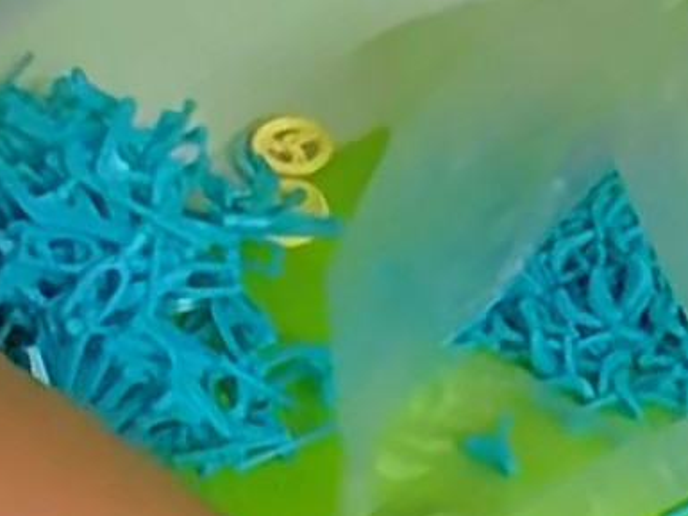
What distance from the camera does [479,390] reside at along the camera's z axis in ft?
1.344

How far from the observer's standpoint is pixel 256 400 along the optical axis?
1.382 feet

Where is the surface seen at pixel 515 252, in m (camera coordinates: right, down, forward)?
(0.043, -0.001, 0.344)

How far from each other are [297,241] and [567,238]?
0.095m

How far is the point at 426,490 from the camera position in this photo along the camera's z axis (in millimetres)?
402

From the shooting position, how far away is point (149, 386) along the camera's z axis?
1.273 ft

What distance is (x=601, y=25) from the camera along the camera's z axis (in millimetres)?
357

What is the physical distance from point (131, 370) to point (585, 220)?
0.151m

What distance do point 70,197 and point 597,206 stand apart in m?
0.164

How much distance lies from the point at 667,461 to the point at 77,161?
0.597ft

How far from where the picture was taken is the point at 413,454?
0.409 m

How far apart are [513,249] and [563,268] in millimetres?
95

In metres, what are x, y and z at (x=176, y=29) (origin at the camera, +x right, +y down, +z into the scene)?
(-0.075, -0.101, 0.607)

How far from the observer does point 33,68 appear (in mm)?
542

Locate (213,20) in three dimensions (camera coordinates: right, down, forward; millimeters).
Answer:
(-58, -105, 607)

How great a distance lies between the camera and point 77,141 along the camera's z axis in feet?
1.318

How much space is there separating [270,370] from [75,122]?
96 millimetres

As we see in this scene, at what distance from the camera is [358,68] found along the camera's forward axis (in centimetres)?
54.7
